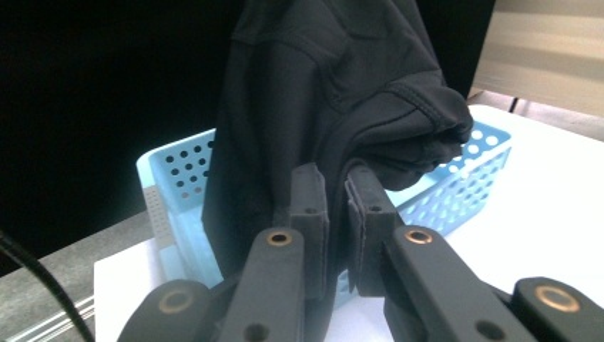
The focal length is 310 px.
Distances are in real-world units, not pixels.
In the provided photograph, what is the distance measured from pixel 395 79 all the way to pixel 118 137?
98.1 cm

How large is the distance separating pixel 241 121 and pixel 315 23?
0.189 ft

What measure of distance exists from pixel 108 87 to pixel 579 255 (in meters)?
1.00

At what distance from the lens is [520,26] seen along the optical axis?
3.937 feet

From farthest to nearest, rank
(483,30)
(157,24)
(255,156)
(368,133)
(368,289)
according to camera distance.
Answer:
(483,30), (157,24), (255,156), (368,133), (368,289)

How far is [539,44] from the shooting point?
3.880 ft

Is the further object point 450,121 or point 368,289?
point 450,121

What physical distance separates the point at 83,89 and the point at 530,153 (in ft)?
3.25

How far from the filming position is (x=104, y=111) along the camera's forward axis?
869 mm

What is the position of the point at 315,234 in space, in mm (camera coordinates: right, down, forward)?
(4, 16, 78)

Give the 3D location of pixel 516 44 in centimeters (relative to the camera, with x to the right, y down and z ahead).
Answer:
(86.8, -50.8, 124.0)

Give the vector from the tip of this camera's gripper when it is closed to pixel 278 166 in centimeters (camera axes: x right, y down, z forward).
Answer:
(-1.8, -0.8, 1.6)

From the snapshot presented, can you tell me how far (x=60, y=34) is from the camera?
2.434 ft

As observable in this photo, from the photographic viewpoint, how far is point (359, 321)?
0.23m

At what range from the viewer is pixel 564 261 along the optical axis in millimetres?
250

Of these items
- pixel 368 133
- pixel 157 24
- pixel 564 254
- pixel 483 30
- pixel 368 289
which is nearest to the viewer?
pixel 368 289

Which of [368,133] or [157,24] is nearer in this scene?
[368,133]

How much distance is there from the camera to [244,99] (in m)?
0.16

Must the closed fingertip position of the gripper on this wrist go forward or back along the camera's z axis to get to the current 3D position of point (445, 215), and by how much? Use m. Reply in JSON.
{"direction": "forward", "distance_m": 0.140}

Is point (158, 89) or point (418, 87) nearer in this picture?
point (418, 87)

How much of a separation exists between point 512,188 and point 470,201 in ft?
0.30

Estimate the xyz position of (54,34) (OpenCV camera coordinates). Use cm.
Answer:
(-59.3, -32.6, 73.9)

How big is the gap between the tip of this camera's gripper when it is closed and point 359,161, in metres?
0.02

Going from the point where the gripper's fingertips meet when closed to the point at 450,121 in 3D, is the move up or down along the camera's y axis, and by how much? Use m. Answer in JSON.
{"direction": "up", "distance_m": 0.025}

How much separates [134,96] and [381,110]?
0.92m

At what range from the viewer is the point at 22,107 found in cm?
80.0

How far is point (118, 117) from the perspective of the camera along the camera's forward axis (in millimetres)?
888
